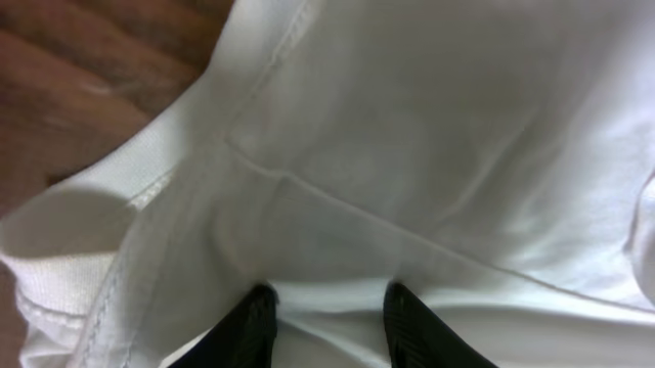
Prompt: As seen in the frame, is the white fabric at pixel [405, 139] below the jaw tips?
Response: no

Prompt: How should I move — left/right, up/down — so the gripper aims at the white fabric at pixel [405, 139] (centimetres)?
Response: right 1.9, up 4.6

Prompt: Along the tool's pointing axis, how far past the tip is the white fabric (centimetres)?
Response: 0.7

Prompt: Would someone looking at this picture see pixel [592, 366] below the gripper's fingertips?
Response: yes

